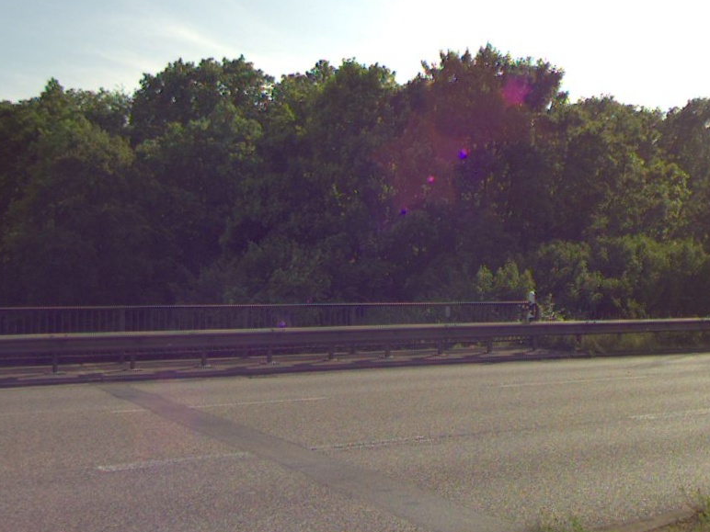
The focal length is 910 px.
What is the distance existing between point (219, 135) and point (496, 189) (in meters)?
33.0

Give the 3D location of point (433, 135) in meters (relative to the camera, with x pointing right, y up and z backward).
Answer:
(2.64, 4.24, -30.69)

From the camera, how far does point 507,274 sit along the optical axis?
23.9 meters

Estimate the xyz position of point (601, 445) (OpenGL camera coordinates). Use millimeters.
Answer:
(2086, -1455, -7703)

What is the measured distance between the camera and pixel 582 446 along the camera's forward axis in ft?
25.2

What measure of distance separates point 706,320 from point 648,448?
667 inches

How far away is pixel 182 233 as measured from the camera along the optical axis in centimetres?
6962

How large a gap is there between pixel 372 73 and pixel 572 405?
22.1 meters

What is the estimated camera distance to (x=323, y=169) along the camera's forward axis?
29230 millimetres

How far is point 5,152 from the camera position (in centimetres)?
7595

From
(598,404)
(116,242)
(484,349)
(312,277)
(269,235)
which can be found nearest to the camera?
(598,404)

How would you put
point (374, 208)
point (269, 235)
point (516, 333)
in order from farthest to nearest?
point (374, 208), point (269, 235), point (516, 333)

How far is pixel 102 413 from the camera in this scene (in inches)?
385

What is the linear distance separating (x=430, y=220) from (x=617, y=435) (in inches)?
843

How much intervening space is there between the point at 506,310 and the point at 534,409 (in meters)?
13.9

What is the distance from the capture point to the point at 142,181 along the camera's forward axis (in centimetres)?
5522

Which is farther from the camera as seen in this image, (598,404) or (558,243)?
(558,243)

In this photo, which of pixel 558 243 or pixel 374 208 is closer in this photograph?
pixel 558 243

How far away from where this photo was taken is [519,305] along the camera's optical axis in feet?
80.1

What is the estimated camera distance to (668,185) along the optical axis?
3816cm

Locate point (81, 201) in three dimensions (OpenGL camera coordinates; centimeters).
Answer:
(-1591, 360, -5231)

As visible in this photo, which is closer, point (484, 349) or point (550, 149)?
point (484, 349)

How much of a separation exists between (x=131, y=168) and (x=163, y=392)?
45106mm
